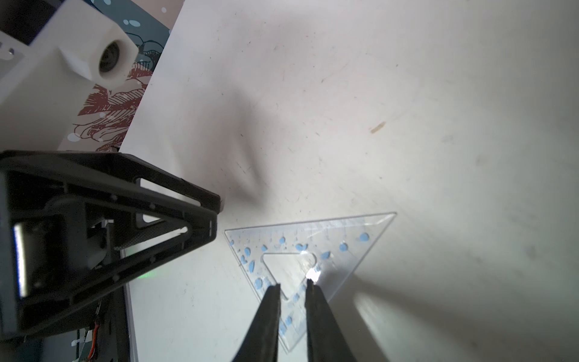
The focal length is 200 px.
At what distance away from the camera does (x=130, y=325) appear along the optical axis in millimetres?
211

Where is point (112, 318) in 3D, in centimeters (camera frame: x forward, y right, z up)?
(22.0, -19.2, -14.1)

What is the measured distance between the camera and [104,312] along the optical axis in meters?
0.233

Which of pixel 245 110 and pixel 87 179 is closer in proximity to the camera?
pixel 87 179

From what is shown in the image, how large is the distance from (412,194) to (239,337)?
127mm

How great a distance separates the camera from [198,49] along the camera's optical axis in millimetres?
256

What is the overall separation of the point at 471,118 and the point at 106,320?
35.8 cm

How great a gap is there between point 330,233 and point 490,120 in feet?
0.252

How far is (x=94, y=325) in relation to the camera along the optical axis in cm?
23.0

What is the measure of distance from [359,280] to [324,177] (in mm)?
50

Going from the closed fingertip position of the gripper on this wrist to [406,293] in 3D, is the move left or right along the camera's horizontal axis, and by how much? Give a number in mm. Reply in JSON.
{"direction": "right", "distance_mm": 47}

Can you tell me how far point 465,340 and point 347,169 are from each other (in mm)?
73

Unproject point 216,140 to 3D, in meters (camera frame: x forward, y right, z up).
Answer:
(0.182, -0.066, 0.033)

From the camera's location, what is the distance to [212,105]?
0.202 metres

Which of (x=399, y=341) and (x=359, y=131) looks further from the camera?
(x=359, y=131)

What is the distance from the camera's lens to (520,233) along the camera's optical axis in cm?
6.7

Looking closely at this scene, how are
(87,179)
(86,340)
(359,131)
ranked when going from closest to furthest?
(87,179) < (359,131) < (86,340)

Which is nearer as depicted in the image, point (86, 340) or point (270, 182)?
point (270, 182)

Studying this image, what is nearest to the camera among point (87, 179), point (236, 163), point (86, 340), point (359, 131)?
point (87, 179)

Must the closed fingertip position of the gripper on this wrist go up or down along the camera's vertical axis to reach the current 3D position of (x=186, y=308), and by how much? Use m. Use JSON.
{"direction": "down", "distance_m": 0.046}

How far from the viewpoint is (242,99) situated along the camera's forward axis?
0.562 ft

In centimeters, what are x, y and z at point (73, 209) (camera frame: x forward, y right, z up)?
(7.4, -7.9, -1.0)

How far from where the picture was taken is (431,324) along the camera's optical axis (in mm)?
76

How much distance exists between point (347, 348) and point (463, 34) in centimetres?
12.2

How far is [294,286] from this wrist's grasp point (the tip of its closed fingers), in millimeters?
18

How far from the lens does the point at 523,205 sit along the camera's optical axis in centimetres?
6.7

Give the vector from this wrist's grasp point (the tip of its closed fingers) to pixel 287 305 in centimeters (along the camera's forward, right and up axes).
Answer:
(1.8, -0.2, -1.5)
